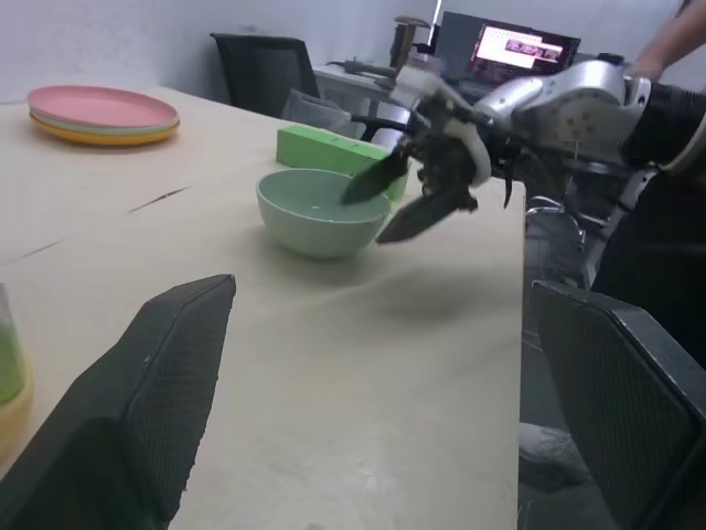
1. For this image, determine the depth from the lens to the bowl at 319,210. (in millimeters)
459 mm
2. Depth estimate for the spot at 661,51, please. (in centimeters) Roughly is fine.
89 cm
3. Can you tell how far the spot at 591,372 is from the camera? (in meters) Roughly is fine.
0.08 m
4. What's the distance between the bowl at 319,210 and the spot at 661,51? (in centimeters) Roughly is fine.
89 cm
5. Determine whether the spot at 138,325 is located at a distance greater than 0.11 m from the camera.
nope
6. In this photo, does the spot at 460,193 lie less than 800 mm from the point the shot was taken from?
yep
